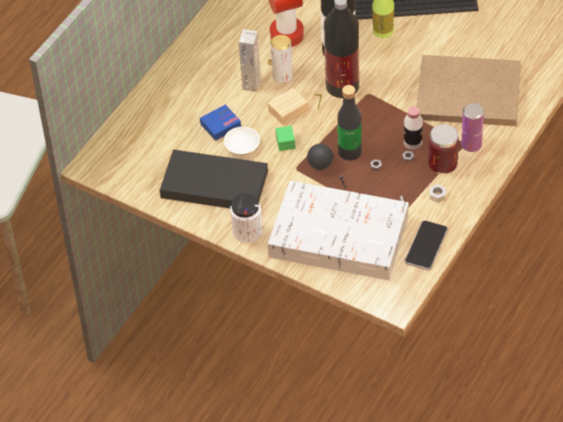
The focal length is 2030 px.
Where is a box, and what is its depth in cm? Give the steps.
Pixel: (468, 86)
Endpoints: (419, 87), (518, 93)
Apparent size = sqrt((518 - 419)**2 + (93 - 87)**2) = 99 px
Real size ~ 25.4 cm
Distance from the camera = focal length * real size / apparent size = 2030 * 25.4 / 99 = 520.8 cm
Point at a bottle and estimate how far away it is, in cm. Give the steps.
Pixel: (349, 127)
Endpoints: (337, 123), (361, 123)
Apparent size = 361 - 337 = 24 px
Real size ~ 5.9 cm
Distance from the camera = focal length * real size / apparent size = 2030 * 5.9 / 24 = 499.0 cm
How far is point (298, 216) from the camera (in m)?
4.932
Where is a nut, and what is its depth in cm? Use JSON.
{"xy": [437, 190], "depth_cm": 502.6}
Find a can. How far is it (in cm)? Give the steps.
Pixel: (472, 127)
Endpoints: (461, 126), (482, 128)
Apparent size = sqrt((482 - 461)**2 + (128 - 126)**2) = 21 px
Real size ~ 5.2 cm
Distance from the camera = focal length * real size / apparent size = 2030 * 5.2 / 21 = 502.7 cm
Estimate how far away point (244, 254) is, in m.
4.933
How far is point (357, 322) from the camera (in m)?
5.803
